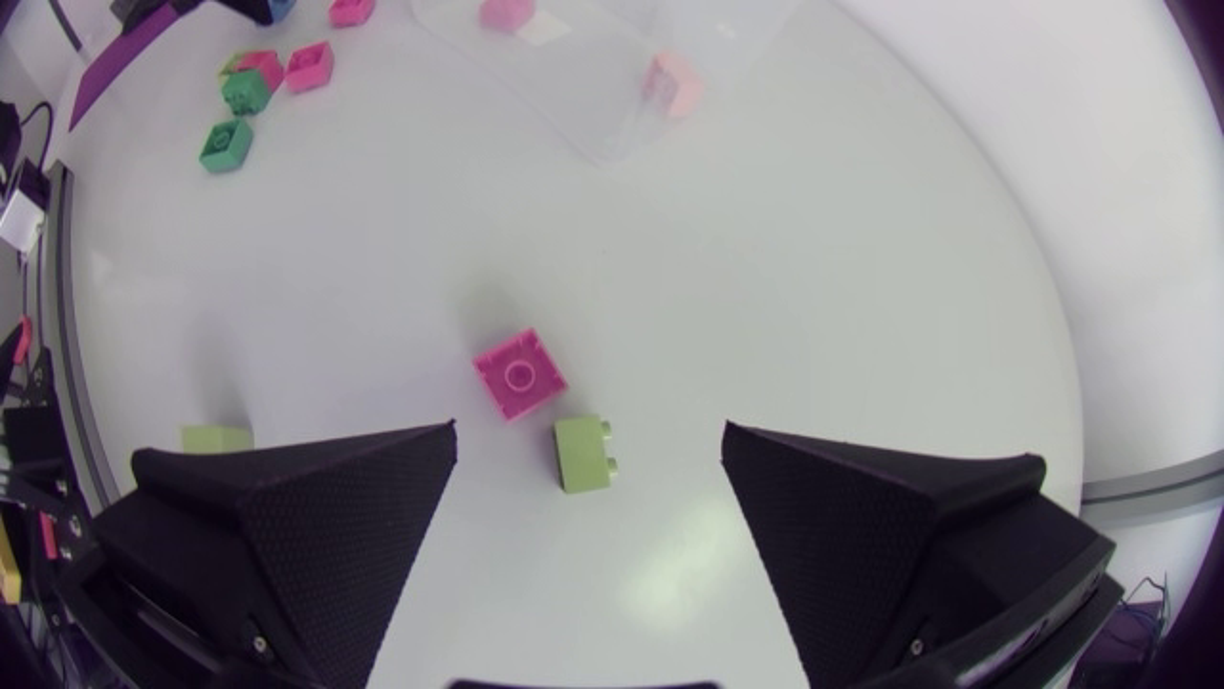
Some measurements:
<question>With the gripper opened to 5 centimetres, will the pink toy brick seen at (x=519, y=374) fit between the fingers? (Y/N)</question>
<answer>Y.</answer>
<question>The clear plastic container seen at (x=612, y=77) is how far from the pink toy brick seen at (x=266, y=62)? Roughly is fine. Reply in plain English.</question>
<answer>About 27 centimetres, straight-line.</answer>
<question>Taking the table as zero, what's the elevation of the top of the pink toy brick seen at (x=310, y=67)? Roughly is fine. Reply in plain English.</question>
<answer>It reaches 2 centimetres.</answer>
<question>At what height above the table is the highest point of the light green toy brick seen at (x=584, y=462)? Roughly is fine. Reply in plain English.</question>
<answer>Its top is 3 centimetres up.</answer>
